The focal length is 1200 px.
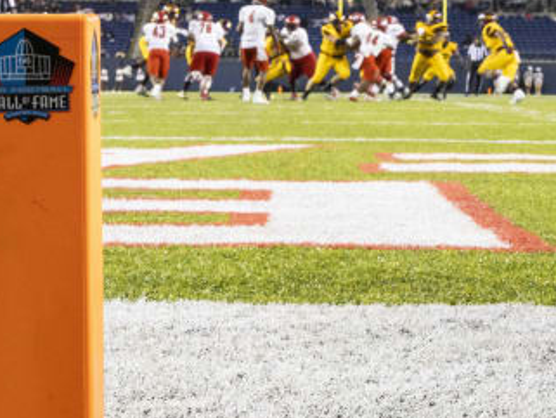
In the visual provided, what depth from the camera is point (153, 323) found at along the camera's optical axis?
3219mm

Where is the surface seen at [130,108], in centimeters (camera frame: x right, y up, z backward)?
(-229, 156, -1849)

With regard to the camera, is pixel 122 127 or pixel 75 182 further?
pixel 122 127

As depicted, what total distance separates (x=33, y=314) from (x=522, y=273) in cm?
295

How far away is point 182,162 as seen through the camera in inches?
340

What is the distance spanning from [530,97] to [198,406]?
2686 cm

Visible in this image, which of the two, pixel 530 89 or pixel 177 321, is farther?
pixel 530 89

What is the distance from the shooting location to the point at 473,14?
47.1m

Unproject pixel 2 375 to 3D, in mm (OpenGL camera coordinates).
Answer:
(-344, -208, -1486)

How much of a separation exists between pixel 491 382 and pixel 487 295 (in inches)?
42.4

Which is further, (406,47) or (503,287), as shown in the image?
(406,47)

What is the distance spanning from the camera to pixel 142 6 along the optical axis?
49.0 meters

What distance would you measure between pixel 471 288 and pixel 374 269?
438mm

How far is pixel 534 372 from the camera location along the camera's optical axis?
281 centimetres

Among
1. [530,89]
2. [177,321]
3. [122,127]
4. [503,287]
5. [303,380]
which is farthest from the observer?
[530,89]

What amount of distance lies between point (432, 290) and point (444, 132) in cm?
896

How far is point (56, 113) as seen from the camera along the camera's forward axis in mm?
1427

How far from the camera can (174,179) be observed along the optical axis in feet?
24.0

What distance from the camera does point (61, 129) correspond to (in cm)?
143

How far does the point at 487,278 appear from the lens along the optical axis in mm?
4071

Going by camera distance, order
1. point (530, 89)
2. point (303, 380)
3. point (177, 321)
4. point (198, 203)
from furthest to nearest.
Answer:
point (530, 89) → point (198, 203) → point (177, 321) → point (303, 380)

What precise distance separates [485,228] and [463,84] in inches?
1301

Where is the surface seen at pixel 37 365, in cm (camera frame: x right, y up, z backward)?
(-30, -19, -148)
